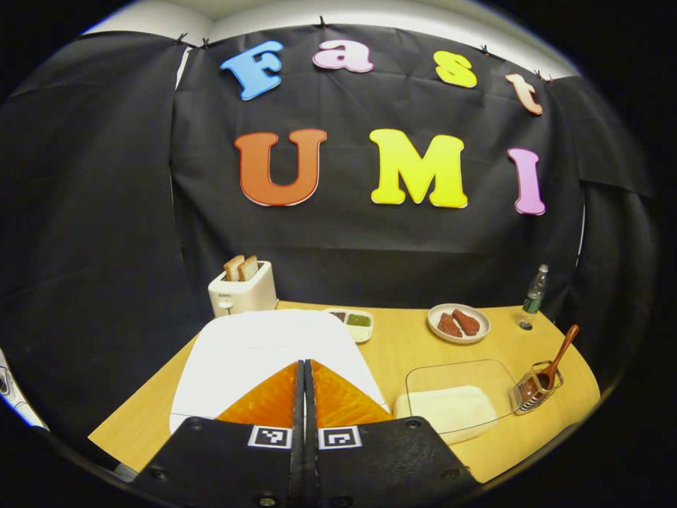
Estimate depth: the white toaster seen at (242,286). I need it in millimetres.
around 505 millimetres
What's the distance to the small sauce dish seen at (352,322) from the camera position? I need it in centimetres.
around 62.7 centimetres
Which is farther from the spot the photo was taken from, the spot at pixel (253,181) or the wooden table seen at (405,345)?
the spot at pixel (253,181)
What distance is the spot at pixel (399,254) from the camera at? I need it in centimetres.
around 78.9 centimetres
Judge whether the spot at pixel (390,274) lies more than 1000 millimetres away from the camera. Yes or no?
no
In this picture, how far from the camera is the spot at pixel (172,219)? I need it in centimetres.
around 67.8 centimetres
